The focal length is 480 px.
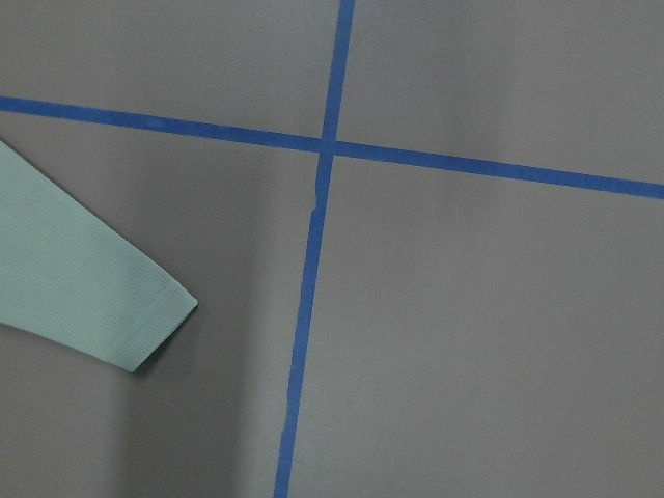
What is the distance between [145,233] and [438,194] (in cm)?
20.8

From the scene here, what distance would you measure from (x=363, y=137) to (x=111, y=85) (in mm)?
179

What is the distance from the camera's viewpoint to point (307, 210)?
339 mm

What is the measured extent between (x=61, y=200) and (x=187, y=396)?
6.42 inches

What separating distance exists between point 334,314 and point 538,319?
5.79 inches

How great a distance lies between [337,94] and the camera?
13.20 inches

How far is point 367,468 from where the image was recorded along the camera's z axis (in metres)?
0.347

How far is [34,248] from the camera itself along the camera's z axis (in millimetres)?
335

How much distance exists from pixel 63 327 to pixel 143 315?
0.057 metres

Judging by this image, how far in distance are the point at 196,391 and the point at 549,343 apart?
10.06 inches

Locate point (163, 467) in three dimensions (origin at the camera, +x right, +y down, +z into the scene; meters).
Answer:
(-0.122, 0.158, 0.345)

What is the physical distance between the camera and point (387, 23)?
33.4cm

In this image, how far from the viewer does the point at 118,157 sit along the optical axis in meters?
0.335

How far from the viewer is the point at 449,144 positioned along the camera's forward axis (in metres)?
0.338

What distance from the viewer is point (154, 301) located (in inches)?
13.21

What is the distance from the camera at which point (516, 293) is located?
0.344 m

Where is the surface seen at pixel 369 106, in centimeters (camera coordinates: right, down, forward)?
(2.6, -9.9, 33.6)

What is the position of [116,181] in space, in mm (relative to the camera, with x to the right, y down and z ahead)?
(-152, -47, 336)
